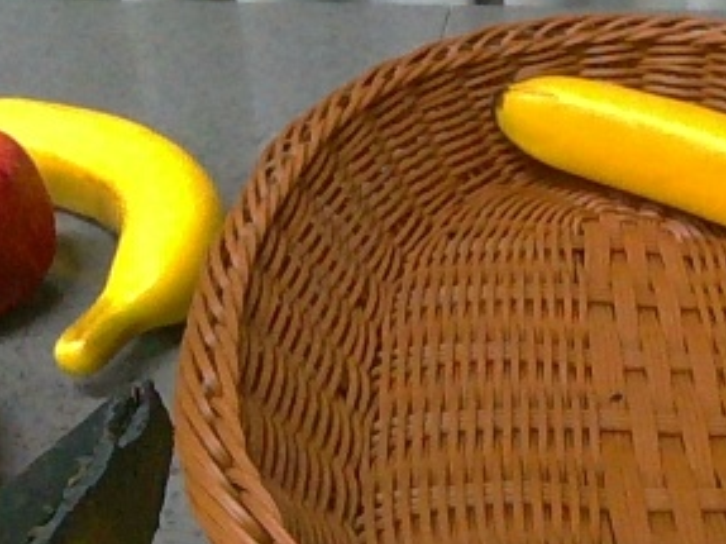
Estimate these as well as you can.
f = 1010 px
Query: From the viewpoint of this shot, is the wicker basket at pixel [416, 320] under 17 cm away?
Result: No.
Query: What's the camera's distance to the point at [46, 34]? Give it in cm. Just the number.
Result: 62.4
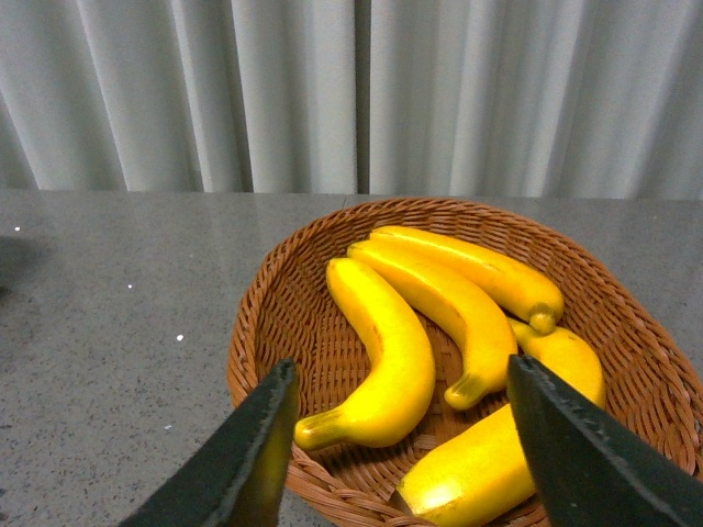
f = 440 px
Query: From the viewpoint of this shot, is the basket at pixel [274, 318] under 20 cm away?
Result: No.
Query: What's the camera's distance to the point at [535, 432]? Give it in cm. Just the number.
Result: 8.6
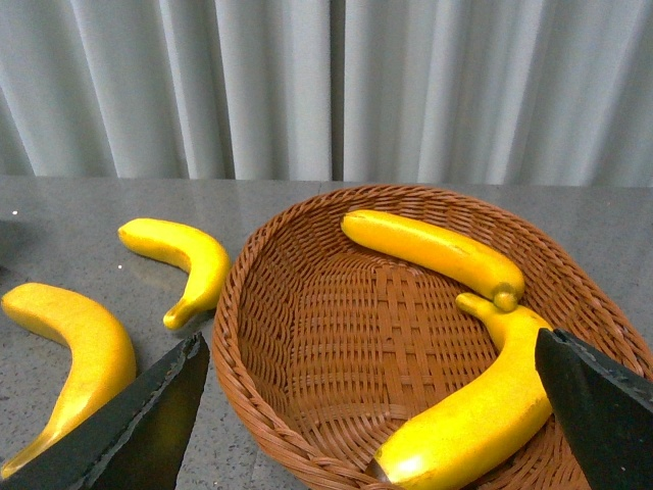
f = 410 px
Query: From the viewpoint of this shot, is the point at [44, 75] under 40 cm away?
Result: No.
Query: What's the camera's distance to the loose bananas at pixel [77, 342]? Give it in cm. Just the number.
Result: 28.5
